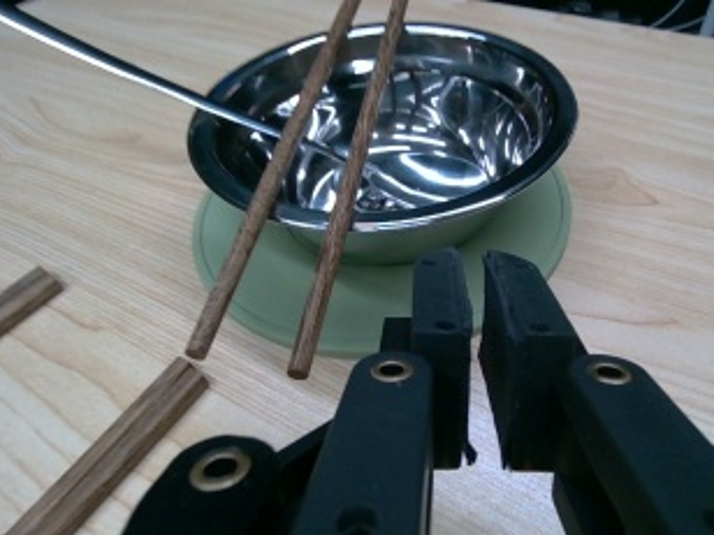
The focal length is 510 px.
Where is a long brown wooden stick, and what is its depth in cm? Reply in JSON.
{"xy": [54, 517], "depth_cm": 13.6}
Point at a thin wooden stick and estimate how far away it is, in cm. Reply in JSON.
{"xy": [339, 218], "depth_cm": 14.1}
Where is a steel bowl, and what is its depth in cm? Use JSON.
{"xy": [476, 121], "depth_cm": 21.5}
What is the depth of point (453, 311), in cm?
7.1
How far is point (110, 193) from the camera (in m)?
0.239
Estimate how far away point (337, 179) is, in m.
0.212
